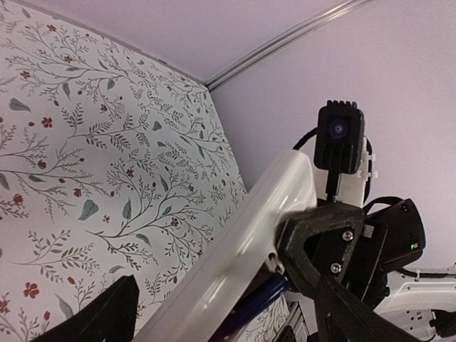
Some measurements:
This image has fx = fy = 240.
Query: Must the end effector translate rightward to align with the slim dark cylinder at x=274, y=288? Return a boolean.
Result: True
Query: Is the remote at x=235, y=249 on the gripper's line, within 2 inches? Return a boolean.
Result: True
